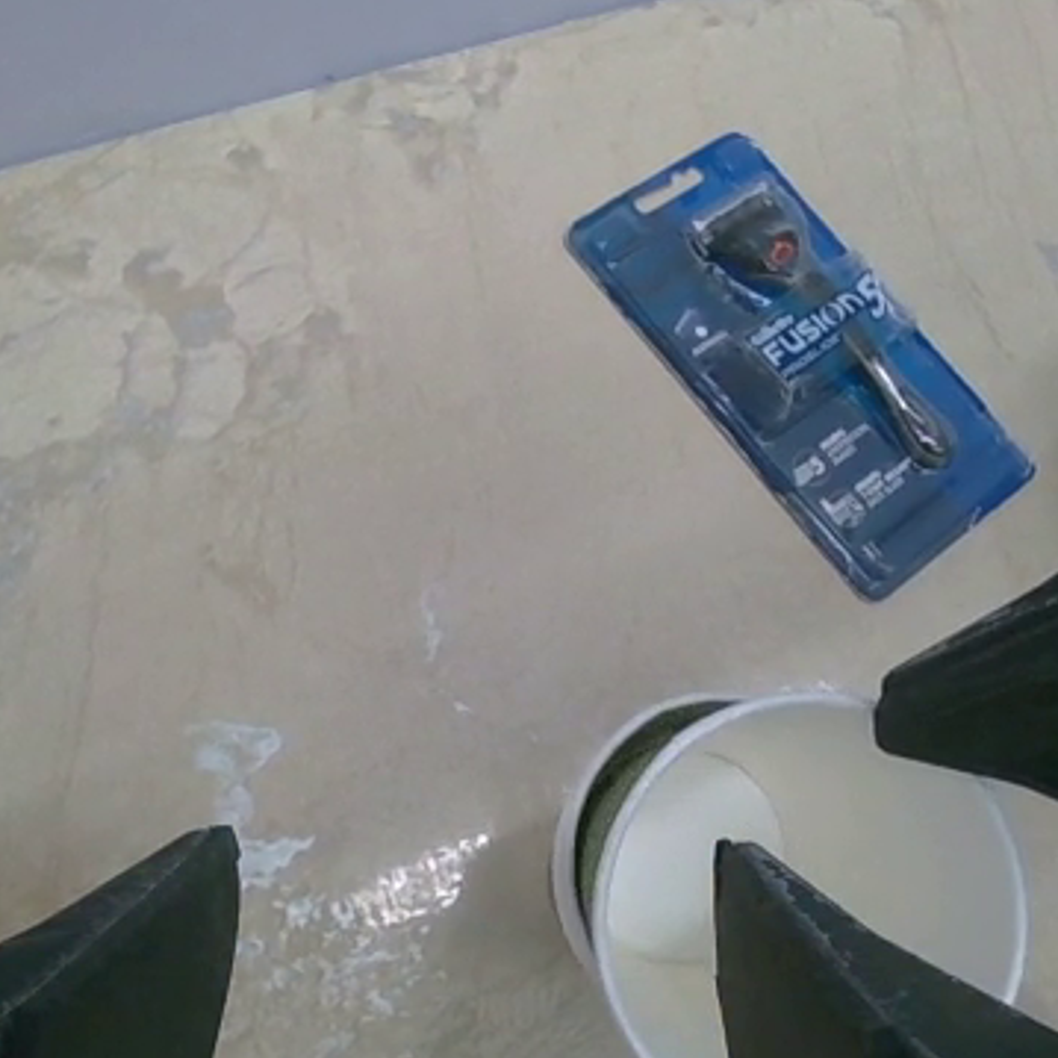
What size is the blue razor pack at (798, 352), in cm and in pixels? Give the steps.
Physical size ≈ 19.7 cm
Opposite edges: (653, 178), (954, 538)
Size in pixels = √((954 - 653)² + (538 - 178)²) = 469 px
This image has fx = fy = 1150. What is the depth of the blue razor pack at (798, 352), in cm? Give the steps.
Depth = focal length × physical size / size in pixels = 1150 × 19.7 / 469 = 48.3 cm
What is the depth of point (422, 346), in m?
0.449
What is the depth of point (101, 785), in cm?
38.6
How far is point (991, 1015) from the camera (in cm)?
8.7
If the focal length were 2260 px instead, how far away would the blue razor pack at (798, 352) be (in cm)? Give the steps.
Depth = focal length × physical size / size in pixels = 2260 × 19.7 / 469 = 94.9 cm
